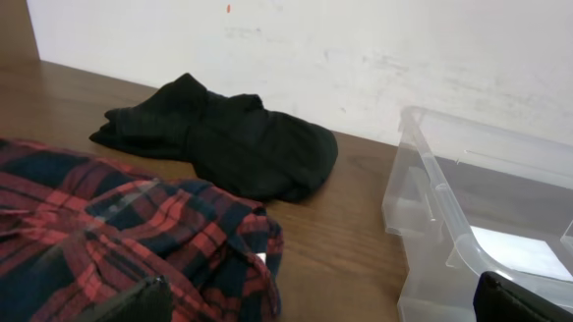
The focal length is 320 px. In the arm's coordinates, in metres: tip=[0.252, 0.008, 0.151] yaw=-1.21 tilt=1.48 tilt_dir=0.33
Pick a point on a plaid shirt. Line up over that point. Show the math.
Plaid shirt: at (117, 244)
Spot straight below the gripper: below the picture
Offset right in the picture: about -0.111 m
Offset up in the picture: about 0.091 m
Picture right, in the arm's axes = (cos(yaw), sin(yaw)) = (cos(-1.21), sin(-1.21)) = (0.353, -0.936)
Picture up, in the arm's axes = (-sin(yaw), cos(yaw)) = (0.936, 0.353)
Move = offset right * picture right + offset up * picture up = -0.111 * (0.353, -0.936) + 0.091 * (0.936, 0.353) = (0.046, 0.136) m
Target = tip + move = (0.252, 0.008) + (0.046, 0.136) = (0.298, 0.144) m
Distance to move = sqrt(0.046^2 + 0.136^2) = 0.144 m
Lined up already (within 0.02 m)? 0.144 >= 0.02, so no
